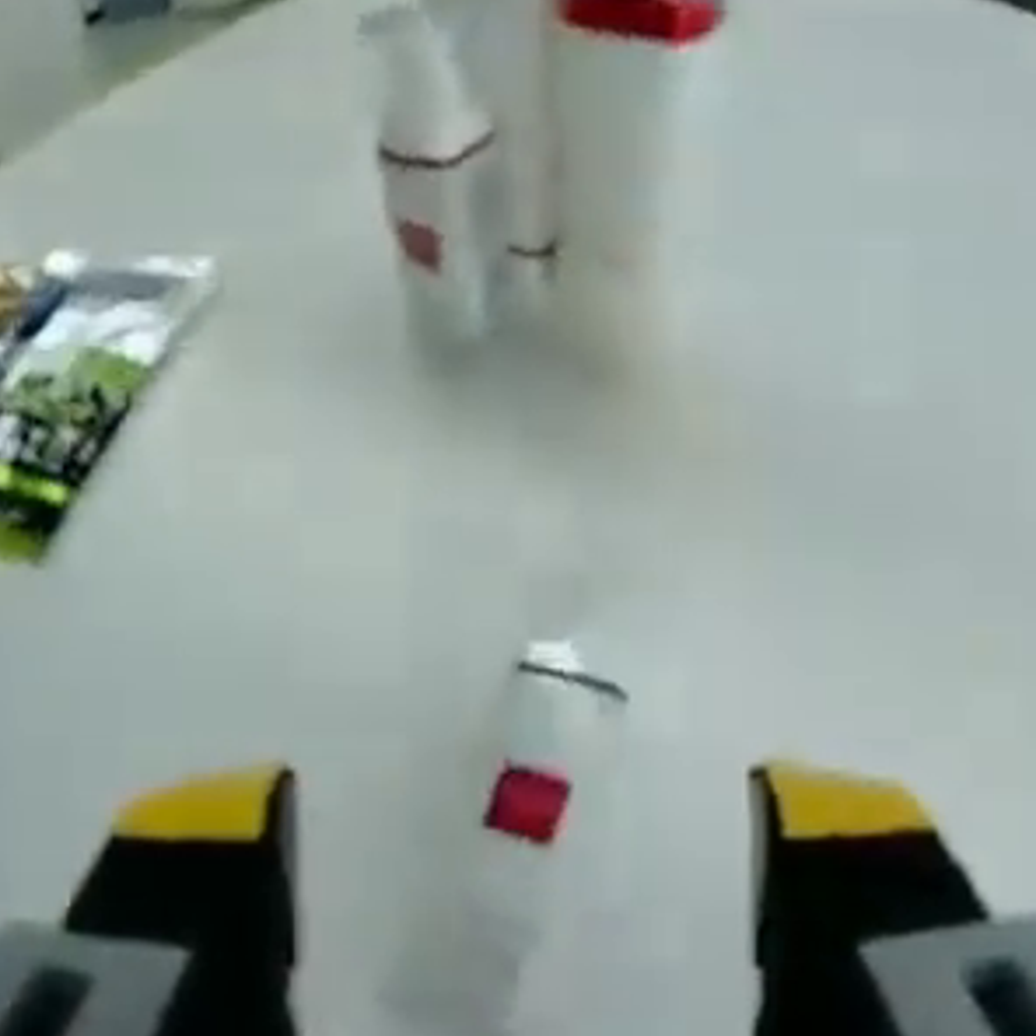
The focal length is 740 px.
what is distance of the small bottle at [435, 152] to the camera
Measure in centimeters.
approx. 18.6 cm
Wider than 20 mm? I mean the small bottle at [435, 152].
yes
